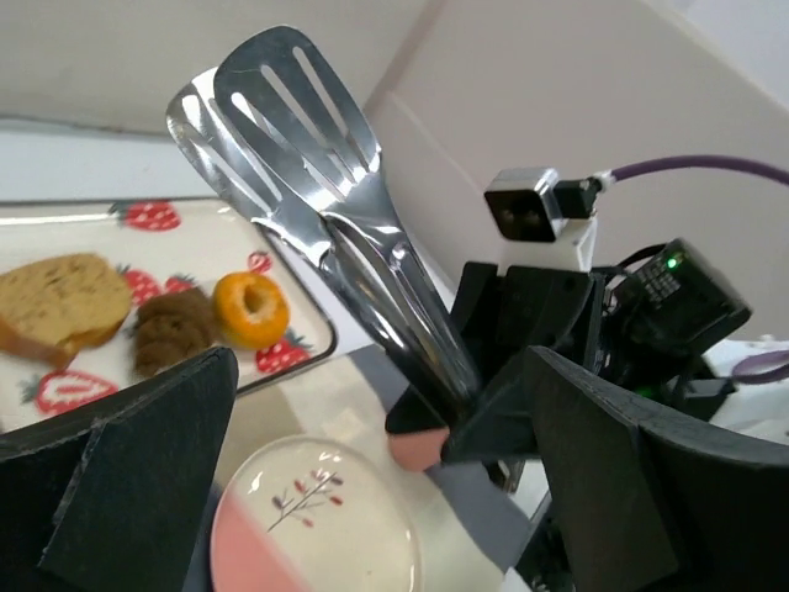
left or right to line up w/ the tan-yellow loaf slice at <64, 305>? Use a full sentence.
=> To bring the tool in line with the tan-yellow loaf slice at <64, 305>, nudge it left.
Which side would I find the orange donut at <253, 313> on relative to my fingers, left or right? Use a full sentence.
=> Aligning the TCP with the orange donut at <253, 313> requires a shift to the left.
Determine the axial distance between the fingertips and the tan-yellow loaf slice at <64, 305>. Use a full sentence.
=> Along the gripper's pointing direction, the tan-yellow loaf slice at <64, 305> lies ahead of the fingertips by 175 millimeters.
